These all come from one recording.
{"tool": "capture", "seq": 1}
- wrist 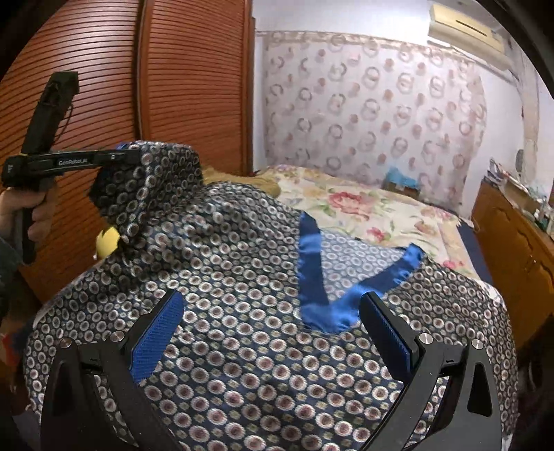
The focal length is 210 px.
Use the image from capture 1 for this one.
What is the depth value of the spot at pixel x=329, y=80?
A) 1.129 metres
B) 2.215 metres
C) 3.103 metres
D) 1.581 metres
D
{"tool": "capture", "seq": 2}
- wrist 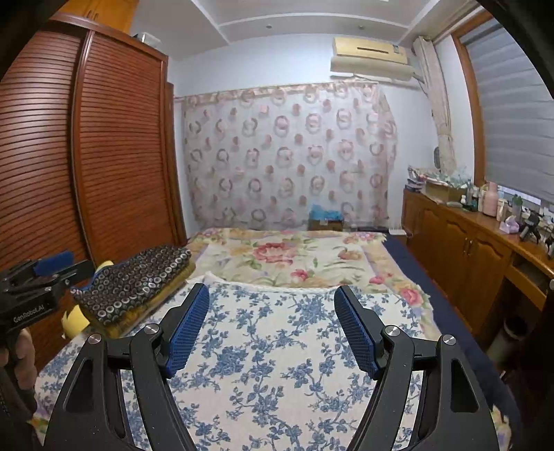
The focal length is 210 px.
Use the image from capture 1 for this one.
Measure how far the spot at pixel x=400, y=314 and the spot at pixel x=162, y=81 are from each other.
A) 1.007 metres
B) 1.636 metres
A
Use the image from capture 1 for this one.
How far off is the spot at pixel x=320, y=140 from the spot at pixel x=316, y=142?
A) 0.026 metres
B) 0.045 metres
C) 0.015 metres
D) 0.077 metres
B
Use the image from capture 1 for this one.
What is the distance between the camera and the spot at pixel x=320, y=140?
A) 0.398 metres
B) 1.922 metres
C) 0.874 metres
B
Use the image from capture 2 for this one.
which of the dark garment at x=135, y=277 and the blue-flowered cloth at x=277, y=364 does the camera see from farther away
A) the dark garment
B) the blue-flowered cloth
A
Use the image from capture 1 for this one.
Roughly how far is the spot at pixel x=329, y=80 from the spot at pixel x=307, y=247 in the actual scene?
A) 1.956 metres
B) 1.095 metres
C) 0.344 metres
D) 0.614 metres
A
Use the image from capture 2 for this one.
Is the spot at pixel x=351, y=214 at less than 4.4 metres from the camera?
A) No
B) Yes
B
